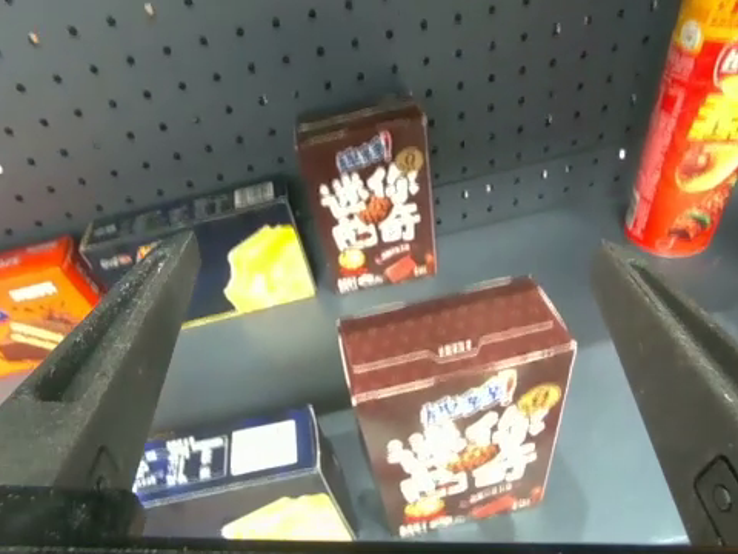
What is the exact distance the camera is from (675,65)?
1.119 ft

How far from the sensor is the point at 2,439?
2.58 inches

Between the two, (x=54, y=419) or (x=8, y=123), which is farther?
(x=8, y=123)

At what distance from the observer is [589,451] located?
1.049ft

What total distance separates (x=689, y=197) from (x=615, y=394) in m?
0.161

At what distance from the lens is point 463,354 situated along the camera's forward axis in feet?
0.653

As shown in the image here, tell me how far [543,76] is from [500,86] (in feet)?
0.114

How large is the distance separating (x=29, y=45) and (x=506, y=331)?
1.084 ft

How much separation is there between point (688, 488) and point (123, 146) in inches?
15.18

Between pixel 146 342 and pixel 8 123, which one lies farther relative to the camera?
pixel 8 123

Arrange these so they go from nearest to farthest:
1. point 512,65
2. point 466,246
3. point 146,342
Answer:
1. point 146,342
2. point 512,65
3. point 466,246

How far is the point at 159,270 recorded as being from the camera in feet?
0.336

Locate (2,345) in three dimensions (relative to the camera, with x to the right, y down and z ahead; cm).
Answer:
(-30.5, 5.7, 40.7)

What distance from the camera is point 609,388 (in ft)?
1.142

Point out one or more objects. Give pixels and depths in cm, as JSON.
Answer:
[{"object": "brown cookie box", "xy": [460, 408], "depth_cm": 20.8}]

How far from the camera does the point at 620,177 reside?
48.0 centimetres

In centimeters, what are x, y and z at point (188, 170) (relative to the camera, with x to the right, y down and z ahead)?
(-14.0, -8.3, 38.8)

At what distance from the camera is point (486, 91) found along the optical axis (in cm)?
39.7
